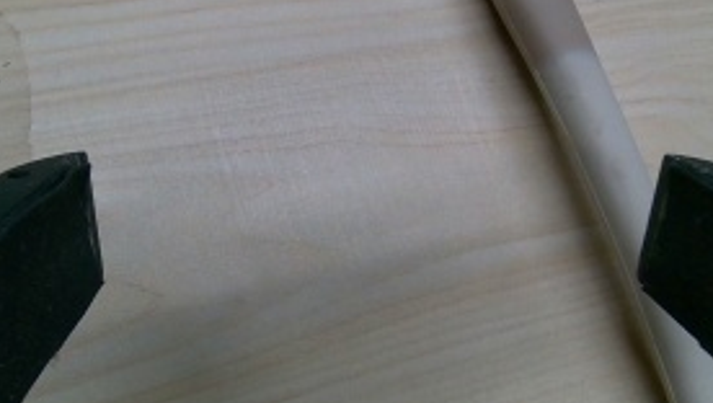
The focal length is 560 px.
**quick q: the surface at column 207, row 37 under 7 cm from the cam?
Options: No | Yes**
No

**Say the depth of the matte skimmer handle at column 569, row 68.
Options: 30.2 cm | 14.1 cm**
14.1 cm

**Less than 18 cm between the lens and the surface at column 463, row 357?
Options: No | Yes**
Yes

**From this vantage point, how far off is the surface at column 688, row 383?
Options: 12.6 cm | 25.0 cm | 49.6 cm**
12.6 cm

